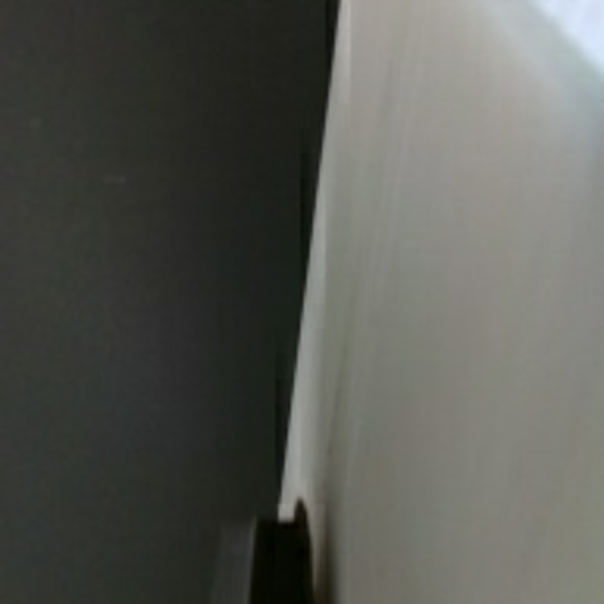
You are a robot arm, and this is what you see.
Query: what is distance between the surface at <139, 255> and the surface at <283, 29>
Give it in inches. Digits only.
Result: 2.0
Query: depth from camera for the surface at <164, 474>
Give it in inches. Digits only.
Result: 6.0
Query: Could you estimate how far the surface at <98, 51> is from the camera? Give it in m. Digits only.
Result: 0.114
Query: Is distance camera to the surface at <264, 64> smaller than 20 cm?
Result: Yep.
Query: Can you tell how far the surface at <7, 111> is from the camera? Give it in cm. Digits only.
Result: 11.8
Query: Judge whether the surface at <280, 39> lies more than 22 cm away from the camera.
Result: Nope.
